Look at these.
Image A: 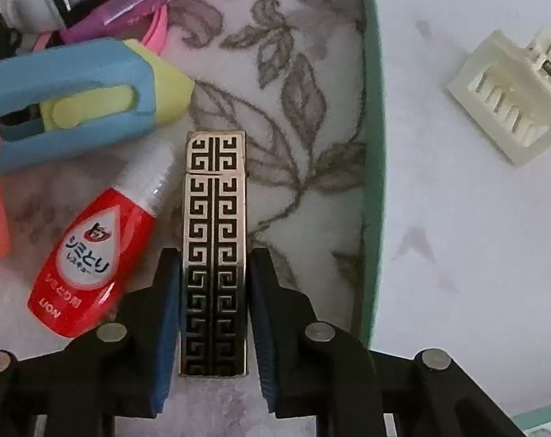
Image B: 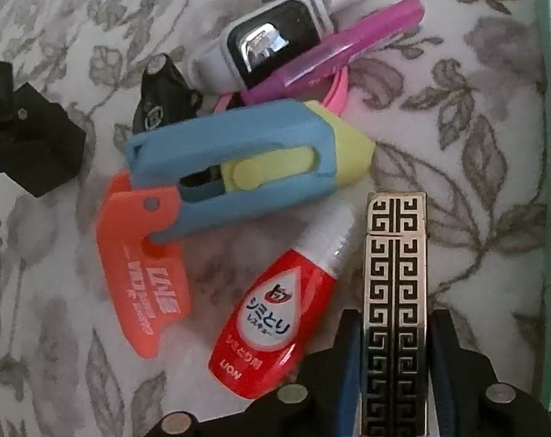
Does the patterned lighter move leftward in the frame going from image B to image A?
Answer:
Yes
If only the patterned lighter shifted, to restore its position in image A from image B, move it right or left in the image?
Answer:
Left
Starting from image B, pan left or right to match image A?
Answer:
Right
